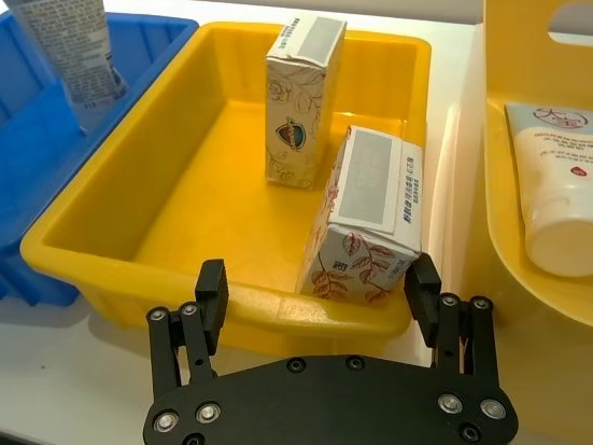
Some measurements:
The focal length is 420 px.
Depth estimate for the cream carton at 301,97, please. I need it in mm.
233 mm

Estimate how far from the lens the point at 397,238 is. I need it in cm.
14.8 cm

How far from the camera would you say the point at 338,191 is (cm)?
15.9 cm

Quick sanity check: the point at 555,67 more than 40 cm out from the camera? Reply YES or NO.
NO

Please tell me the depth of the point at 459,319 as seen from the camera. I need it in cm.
14.7 cm

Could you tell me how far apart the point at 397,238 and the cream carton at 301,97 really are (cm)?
11.8 cm

